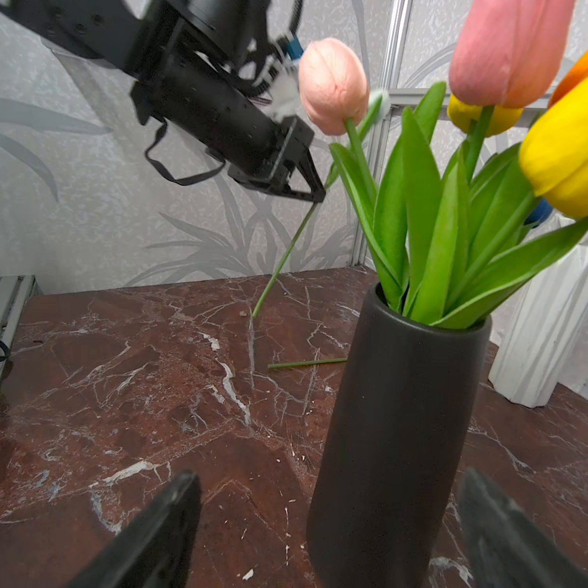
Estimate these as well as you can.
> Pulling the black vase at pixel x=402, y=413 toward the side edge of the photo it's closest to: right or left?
right
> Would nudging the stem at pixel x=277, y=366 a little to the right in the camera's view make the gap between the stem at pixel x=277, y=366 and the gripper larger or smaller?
smaller
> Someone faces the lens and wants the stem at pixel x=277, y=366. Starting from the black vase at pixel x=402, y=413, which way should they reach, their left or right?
right
